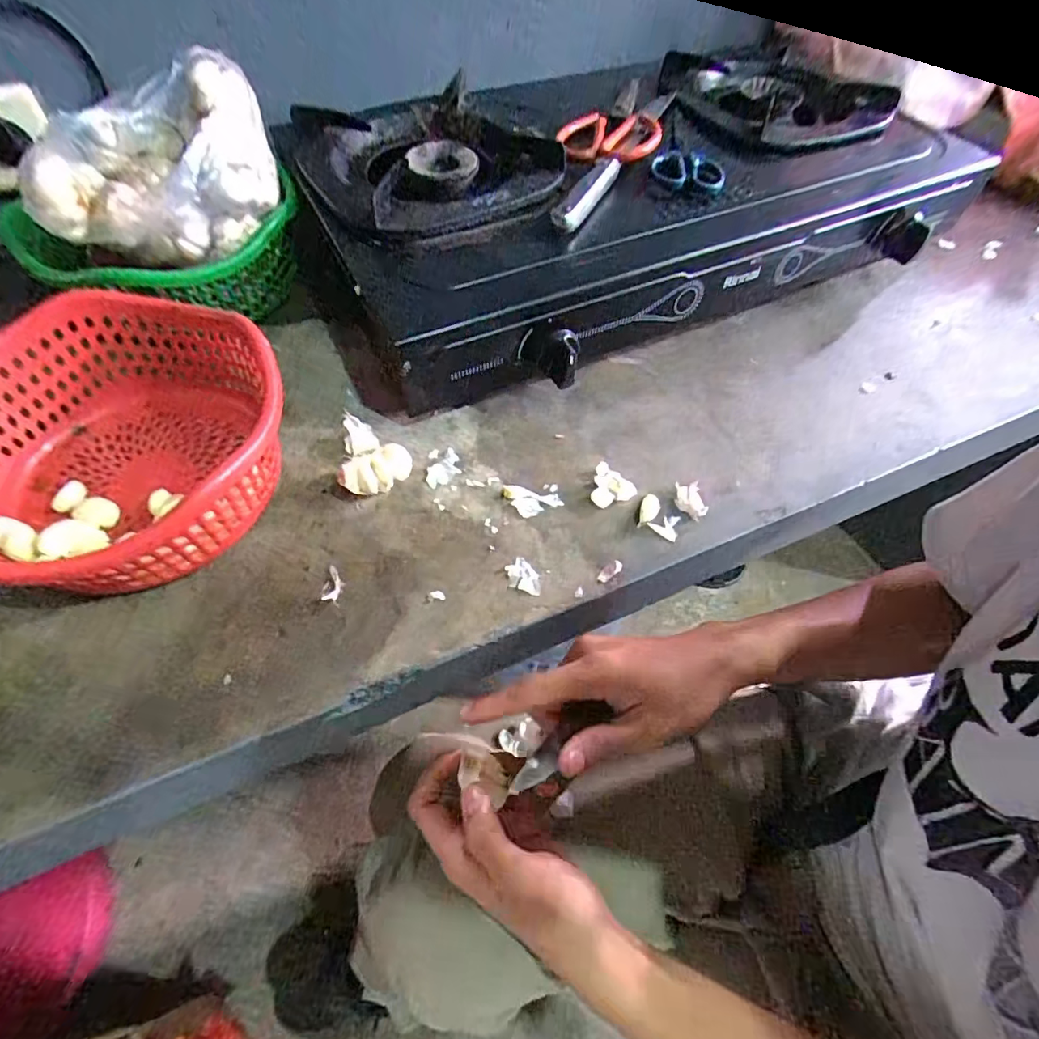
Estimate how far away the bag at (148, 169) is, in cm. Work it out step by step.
Opposite edges: (16, 169), (277, 169)
Physical span: about 20.9 cm
Span in pixels = 277 - 16 = 261 px
Focal length: about 520 px
Distance = focal length * physical span / span in pixels = 520 * 20.9 / 261 = 41.6 cm
